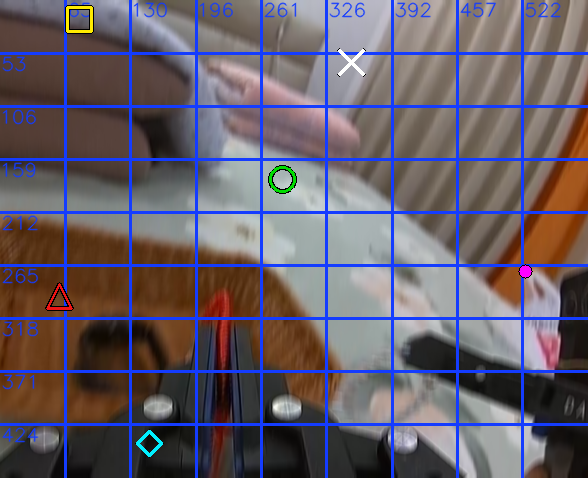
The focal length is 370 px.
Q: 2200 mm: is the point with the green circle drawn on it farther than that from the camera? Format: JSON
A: {"answer": false}
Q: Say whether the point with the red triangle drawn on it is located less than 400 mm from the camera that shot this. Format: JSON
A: {"answer": true}
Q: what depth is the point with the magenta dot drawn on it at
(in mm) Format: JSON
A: {"answer_mm": 1430}
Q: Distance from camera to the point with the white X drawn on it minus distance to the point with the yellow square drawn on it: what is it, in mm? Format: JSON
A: {"answer_mm": 1847}
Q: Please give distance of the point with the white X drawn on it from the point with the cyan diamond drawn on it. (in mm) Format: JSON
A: {"answer_mm": 2515}
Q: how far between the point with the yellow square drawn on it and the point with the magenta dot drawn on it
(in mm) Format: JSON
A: {"answer_mm": 1768}
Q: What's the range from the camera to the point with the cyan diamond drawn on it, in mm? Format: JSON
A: {"answer_mm": 66}
